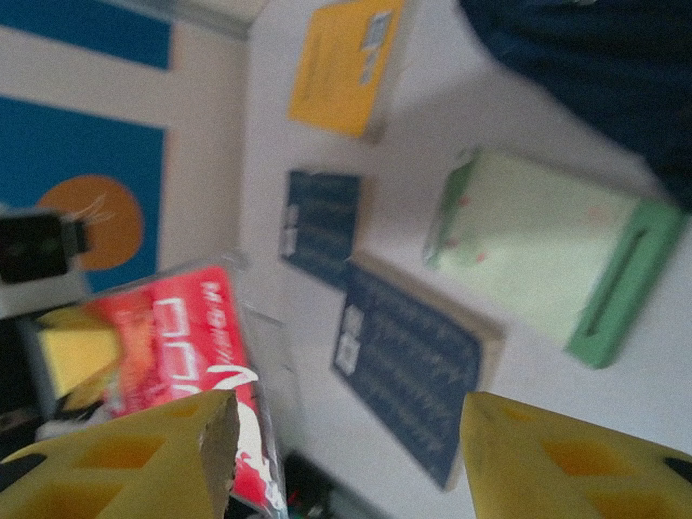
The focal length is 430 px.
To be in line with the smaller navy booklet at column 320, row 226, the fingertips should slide 33 millimeters to the left.
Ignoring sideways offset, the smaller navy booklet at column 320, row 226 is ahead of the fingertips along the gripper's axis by 399 millimeters.
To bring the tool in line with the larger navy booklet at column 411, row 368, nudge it right.
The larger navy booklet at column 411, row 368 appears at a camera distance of 355 millimeters.
